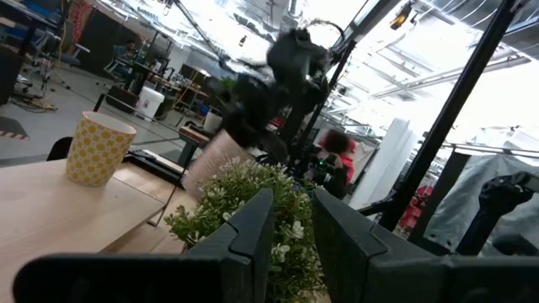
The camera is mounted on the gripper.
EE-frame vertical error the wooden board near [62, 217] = down by 13.9 cm
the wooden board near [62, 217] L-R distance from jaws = left by 27.8 cm
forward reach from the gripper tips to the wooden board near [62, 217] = 19.9 cm
